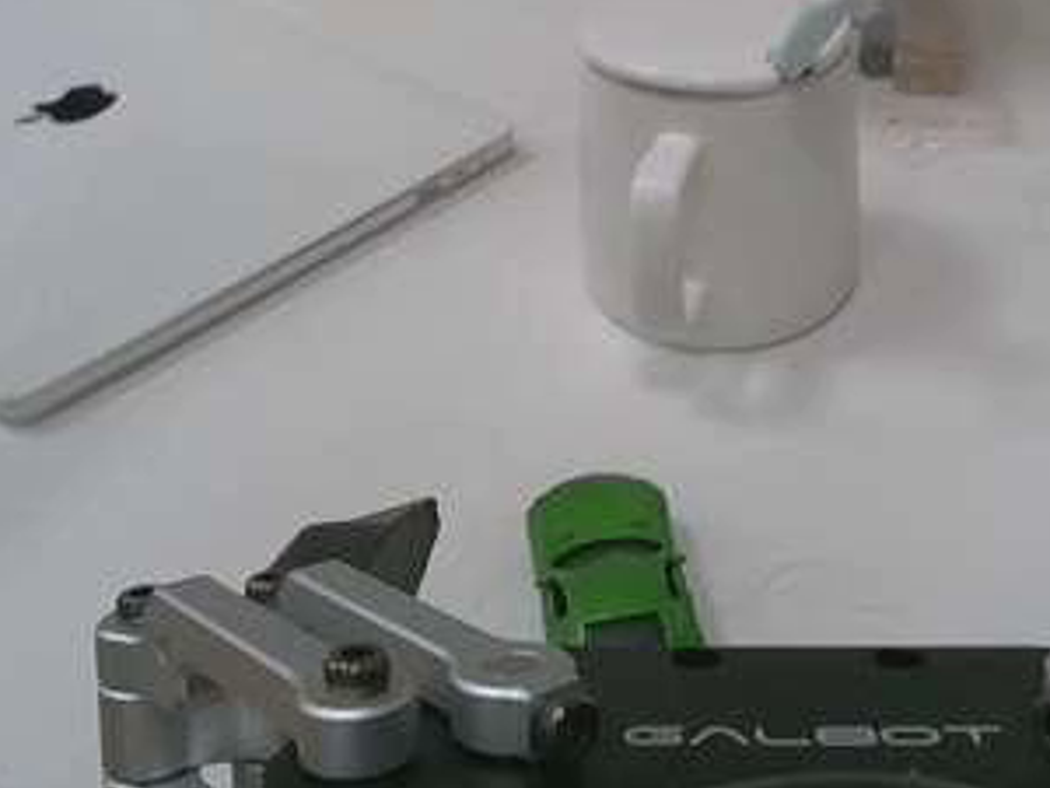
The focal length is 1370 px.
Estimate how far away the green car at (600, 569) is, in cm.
33.3
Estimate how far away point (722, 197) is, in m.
0.400
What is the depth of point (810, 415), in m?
0.409
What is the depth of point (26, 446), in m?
0.402
